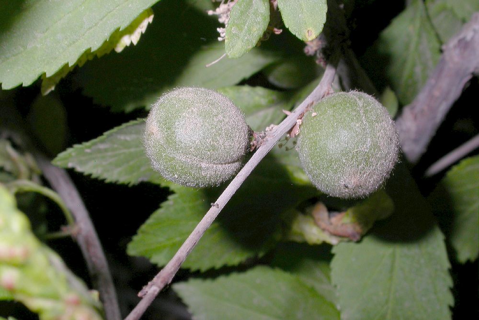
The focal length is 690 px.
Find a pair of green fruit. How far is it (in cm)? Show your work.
Pixel: (224, 137)
Opposite edges: (146, 133), (397, 147)
Apparent span = sqrt((397 - 146)^2 + (147 - 133)^2) = 251 px
Physical span: about 3.2 cm
Distance = focal length * physical span / apparent span = 690 * 3.2 / 251 = 8.8 cm
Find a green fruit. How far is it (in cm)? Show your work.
Pixel: (196, 137)
Opposite edges: (147, 119), (244, 154)
Apparent span = sqrt((244 - 147)^2 + (154 - 119)^2) = 103 px
Physical span: about 1.3 cm
Distance = focal length * physical span / apparent span = 690 * 1.3 / 103 = 8.7 cm
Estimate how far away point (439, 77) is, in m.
0.123
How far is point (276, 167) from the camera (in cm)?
12.1
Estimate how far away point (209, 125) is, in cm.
8.5
